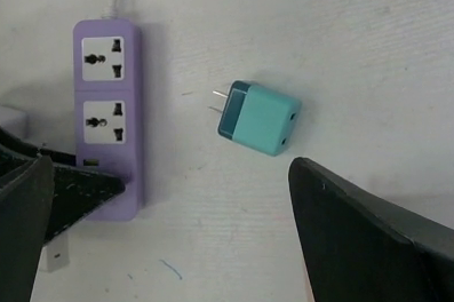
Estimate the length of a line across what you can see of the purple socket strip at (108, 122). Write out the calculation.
True span ≈ 15.9 cm
Edge pixels: (106, 20), (110, 220)
Apparent span = √((110 − 106)² + (220 − 20)²) = 200 px
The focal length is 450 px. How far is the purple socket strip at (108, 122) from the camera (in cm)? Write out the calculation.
Depth = focal length × true span / apparent span = 450 × 15.9 / 200 = 35.8 cm
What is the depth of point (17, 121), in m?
0.432
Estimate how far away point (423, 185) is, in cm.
27.4
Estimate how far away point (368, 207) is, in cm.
9.8
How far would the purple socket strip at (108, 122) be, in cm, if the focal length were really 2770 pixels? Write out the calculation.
Depth = focal length × true span / apparent span = 2770 × 15.9 / 200 = 220.2 cm
